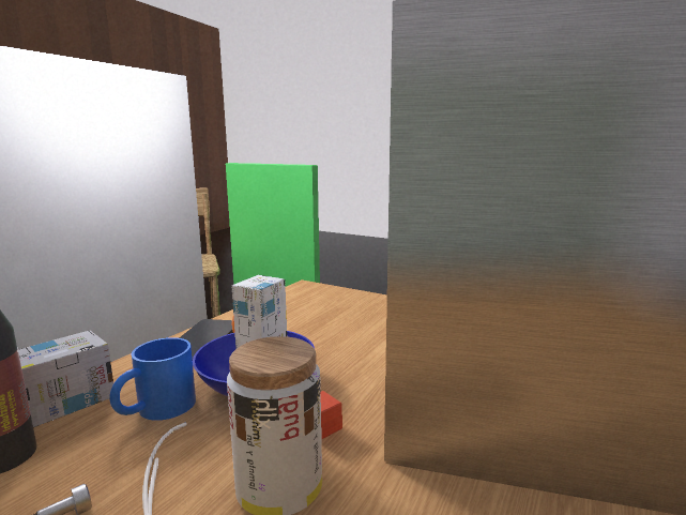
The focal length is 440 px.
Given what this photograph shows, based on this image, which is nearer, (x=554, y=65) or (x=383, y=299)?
(x=554, y=65)

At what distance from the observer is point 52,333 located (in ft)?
3.100

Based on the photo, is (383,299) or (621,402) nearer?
(621,402)

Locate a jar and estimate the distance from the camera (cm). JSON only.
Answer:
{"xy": [275, 425], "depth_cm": 36.1}

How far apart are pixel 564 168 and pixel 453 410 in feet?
0.781

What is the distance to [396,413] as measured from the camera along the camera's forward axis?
0.437m

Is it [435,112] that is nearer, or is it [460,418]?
[435,112]

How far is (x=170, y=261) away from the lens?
117.6 cm

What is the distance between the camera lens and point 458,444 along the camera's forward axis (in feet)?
1.398

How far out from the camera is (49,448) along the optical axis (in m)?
0.485

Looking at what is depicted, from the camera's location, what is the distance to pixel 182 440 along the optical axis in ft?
1.621

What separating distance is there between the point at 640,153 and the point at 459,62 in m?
0.153

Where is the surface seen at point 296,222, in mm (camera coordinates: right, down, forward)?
(-237, -183, 2299)

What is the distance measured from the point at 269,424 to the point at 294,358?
0.184 feet

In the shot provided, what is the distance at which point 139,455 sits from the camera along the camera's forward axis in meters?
0.471

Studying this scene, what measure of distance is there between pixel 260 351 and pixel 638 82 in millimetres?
363

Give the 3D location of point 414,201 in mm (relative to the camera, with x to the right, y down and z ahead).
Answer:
(62, -48, 382)

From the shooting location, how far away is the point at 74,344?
56.3 centimetres
